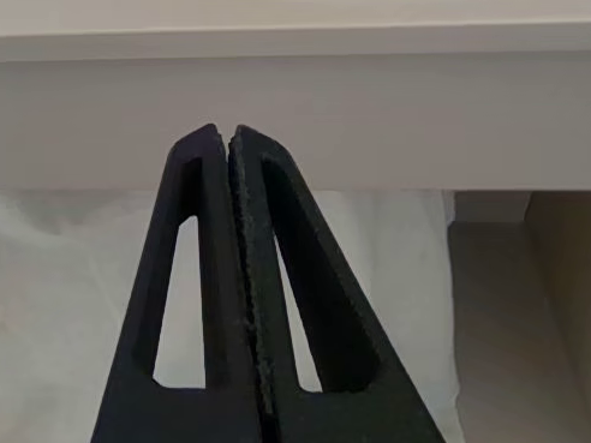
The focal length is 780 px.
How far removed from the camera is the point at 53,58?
0.327 meters

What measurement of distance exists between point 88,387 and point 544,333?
1.518 ft

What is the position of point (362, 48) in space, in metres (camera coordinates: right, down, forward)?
(0.026, -0.073, 0.334)

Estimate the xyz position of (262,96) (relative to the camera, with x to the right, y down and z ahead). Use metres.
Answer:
(-0.016, -0.057, 0.354)

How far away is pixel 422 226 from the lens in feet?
2.015

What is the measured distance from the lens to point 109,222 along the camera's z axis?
56.2 cm

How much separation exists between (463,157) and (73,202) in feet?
0.929

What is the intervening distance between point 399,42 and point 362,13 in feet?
0.065

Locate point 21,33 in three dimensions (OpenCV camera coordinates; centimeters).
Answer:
(-11.9, -8.2, 32.0)

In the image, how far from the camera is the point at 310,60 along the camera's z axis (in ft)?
1.115

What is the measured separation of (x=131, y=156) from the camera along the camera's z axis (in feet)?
1.240

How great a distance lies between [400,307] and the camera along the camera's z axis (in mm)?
639

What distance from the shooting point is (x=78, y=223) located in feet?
1.838

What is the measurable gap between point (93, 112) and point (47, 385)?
1.223 ft

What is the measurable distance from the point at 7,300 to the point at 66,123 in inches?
11.62

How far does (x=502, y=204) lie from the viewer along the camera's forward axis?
91.8 centimetres

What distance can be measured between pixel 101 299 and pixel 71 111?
0.922 ft

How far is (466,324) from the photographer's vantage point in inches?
33.06
